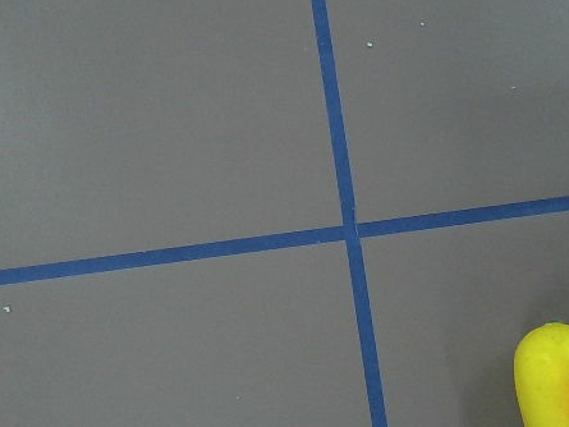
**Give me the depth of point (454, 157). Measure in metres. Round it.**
0.40 metres.

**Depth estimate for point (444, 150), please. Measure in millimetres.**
400 millimetres.

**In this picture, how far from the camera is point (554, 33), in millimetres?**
412 millimetres.

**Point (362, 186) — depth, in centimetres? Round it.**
40 centimetres.

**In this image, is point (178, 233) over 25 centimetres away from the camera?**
Yes.

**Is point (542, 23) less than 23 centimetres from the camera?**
No.

